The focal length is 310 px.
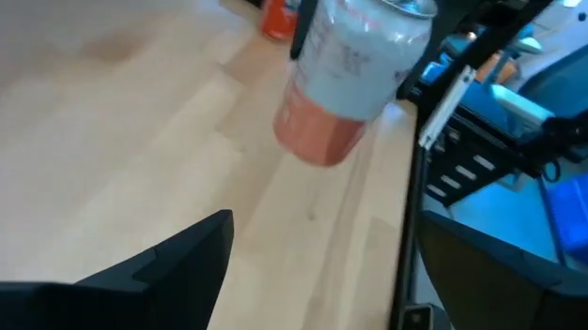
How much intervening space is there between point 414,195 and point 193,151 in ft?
1.05

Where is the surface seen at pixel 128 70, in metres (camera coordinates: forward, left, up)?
(0.382, 0.208, 0.118)

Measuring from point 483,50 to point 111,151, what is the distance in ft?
1.81

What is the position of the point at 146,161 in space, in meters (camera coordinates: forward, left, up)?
(0.326, 0.159, 0.003)

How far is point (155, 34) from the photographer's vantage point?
0.43m

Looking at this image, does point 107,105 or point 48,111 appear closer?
point 48,111

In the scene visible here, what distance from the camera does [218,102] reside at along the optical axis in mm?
409

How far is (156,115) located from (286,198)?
0.18 meters

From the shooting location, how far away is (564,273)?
0.06m

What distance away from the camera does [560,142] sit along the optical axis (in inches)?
21.72

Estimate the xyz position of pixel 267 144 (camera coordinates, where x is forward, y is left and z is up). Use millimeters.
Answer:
(401, 35, 26)

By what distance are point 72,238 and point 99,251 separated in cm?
2.5

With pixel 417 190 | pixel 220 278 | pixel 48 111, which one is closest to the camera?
pixel 220 278

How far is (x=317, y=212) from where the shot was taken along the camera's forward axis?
37.5cm

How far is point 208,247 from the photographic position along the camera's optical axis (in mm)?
84

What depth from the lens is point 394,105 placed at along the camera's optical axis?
571mm

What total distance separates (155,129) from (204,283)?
1.018 feet

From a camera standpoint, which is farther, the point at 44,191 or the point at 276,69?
the point at 276,69

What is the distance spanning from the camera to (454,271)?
0.273 feet

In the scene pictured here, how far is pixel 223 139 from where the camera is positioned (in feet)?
1.25

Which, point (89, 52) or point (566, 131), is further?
point (566, 131)

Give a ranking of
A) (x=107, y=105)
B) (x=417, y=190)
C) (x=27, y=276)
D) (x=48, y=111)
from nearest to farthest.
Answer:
1. (x=27, y=276)
2. (x=48, y=111)
3. (x=107, y=105)
4. (x=417, y=190)

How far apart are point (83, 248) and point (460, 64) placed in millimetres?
589
